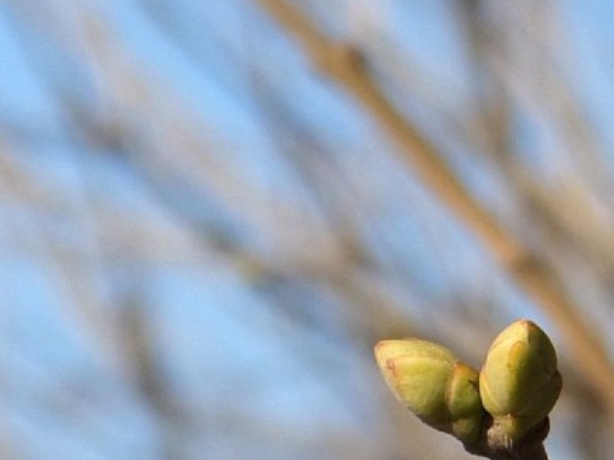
> So how far away from us is the yellow-green bud at (519, 378) in this picture?
Maybe 7 in.
> how far away is the pair of buds at (472, 389) from the camera in this shot
Looks like 7 in.
